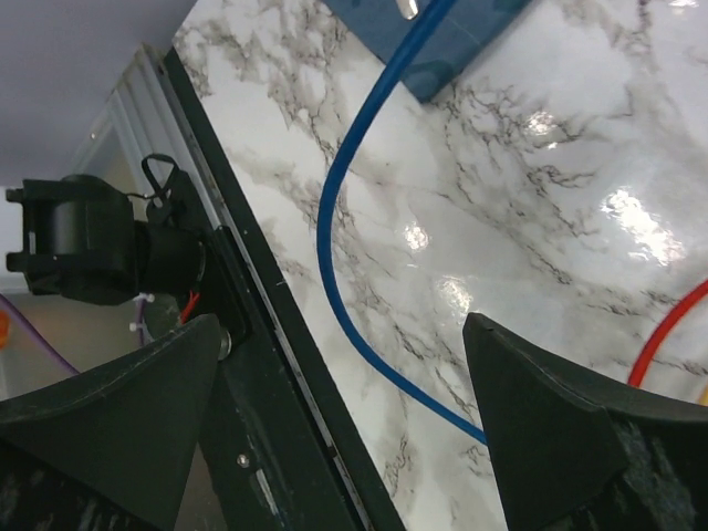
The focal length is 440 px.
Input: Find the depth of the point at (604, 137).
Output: About 0.235 metres.
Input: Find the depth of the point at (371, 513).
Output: About 0.294 metres.
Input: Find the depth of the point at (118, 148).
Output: About 0.537 metres.
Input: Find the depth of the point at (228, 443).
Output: About 0.372 metres.
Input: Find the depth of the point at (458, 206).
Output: About 0.279 metres.
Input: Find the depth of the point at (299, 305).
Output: About 0.347 metres.
